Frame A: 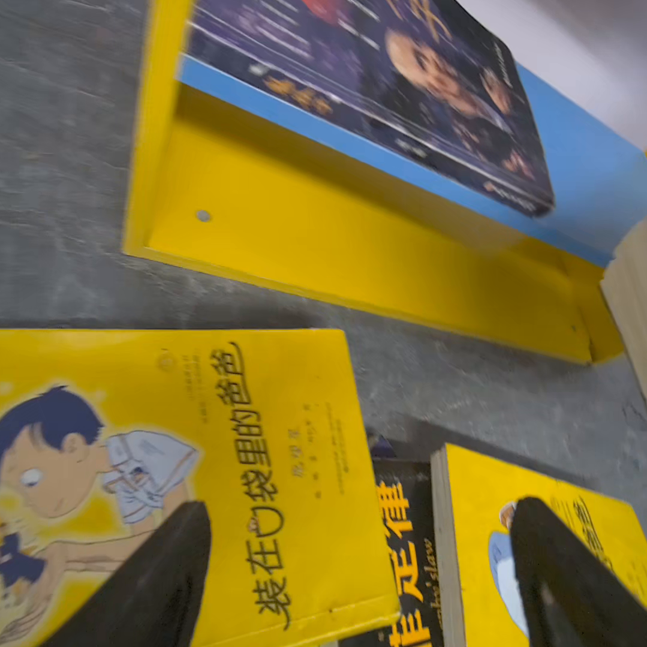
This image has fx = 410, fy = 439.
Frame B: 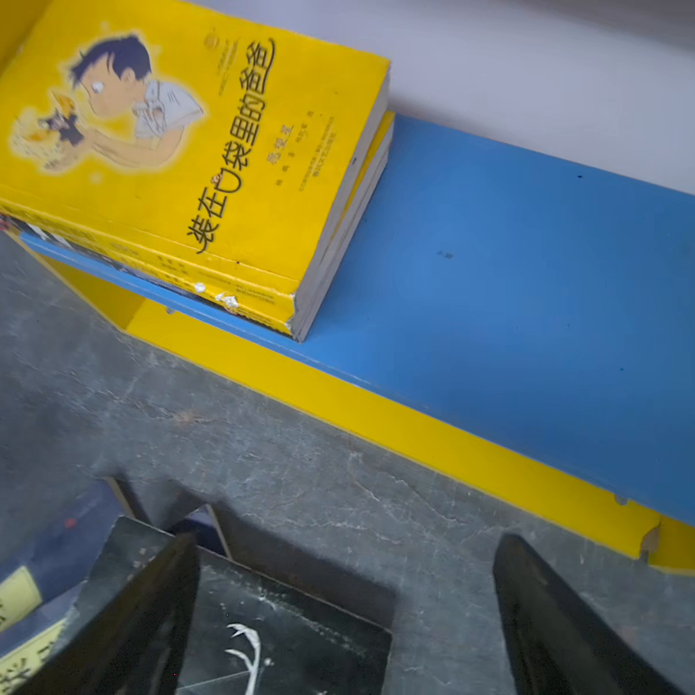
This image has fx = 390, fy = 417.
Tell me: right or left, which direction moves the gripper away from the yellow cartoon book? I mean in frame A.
Left
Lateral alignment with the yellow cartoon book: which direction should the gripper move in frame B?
Left
